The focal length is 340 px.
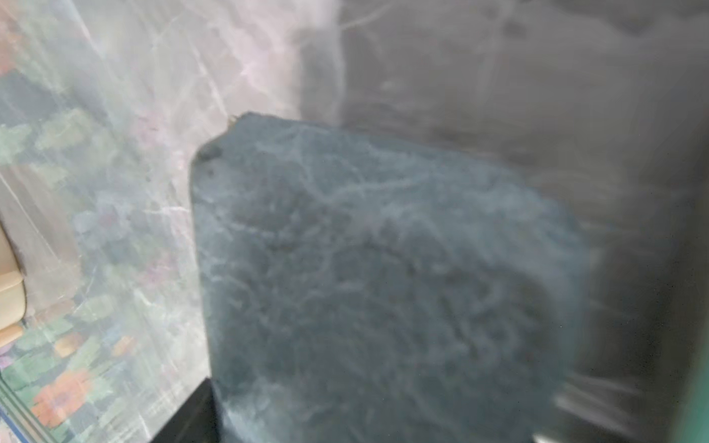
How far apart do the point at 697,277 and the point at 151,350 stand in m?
0.212

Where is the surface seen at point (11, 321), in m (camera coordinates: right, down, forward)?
(-0.270, 0.074, 0.245)

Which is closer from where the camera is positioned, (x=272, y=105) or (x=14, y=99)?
(x=272, y=105)

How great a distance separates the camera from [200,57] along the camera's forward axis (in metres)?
0.105

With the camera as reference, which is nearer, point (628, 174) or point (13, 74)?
point (628, 174)

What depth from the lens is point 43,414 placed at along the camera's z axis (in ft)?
0.997

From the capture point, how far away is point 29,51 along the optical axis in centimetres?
14.5

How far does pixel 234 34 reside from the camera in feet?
0.320

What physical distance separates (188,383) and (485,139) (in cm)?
17.3

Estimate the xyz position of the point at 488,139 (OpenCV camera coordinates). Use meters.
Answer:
(0.030, -0.018, 0.079)

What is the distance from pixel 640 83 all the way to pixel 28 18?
8.80 inches

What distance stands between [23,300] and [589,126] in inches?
13.95

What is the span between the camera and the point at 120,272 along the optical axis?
168mm

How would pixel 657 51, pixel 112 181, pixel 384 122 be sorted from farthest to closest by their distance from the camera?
pixel 112 181, pixel 384 122, pixel 657 51

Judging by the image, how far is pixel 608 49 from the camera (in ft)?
0.217

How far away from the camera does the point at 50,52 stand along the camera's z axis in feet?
0.455

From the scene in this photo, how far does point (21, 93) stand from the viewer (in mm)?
159

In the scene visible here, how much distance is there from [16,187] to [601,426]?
30.1cm

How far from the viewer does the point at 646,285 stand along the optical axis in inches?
2.99

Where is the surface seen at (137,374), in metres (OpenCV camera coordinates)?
(-0.129, 0.084, 0.193)

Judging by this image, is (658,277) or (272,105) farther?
(272,105)

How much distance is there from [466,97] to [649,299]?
54 millimetres

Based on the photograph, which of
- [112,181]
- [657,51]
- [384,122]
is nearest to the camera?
[657,51]
